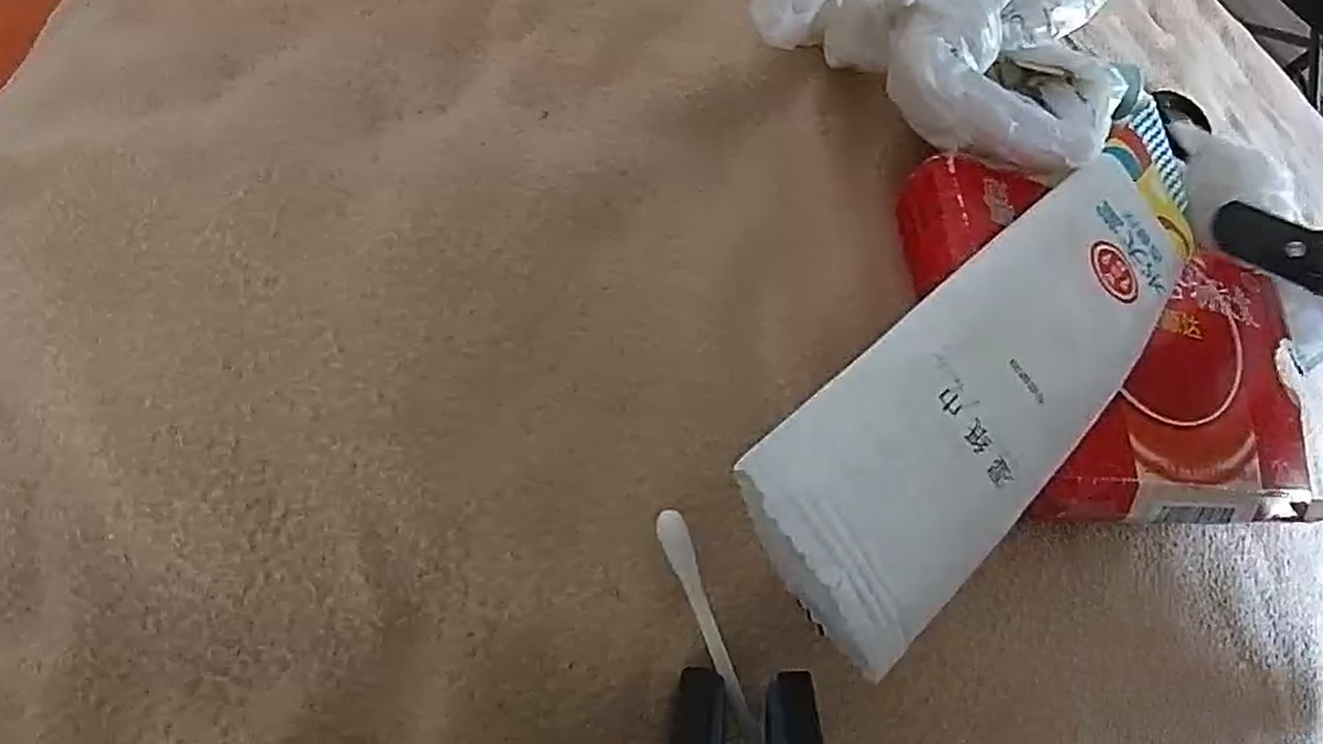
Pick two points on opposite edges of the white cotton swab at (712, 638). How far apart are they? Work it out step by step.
Actual size ≈ 3.9 cm
Endpoints: (664, 510), (749, 736)
Size in the image = sqrt((749 - 664)^2 + (736 - 510)^2) = 241 px
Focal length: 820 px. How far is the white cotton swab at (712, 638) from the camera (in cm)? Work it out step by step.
Depth = focal length * actual size / size in the image = 820 * 3.9 / 241 = 13.3 cm
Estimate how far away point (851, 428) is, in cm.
11.7
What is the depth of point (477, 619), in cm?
11.4
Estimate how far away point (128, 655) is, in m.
0.091
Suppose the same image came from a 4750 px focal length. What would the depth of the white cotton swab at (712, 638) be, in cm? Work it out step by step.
Depth = focal length * actual size / size in the image = 4750 * 3.9 / 241 = 76.9 cm
